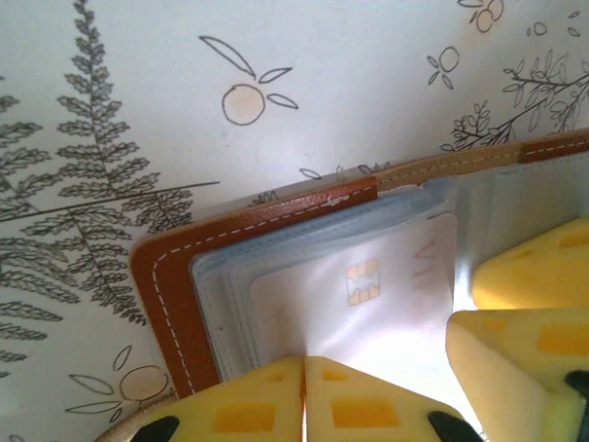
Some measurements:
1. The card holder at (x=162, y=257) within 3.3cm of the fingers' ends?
No.
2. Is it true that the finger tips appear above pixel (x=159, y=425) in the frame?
Yes.
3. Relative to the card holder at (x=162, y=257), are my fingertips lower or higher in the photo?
Lower.
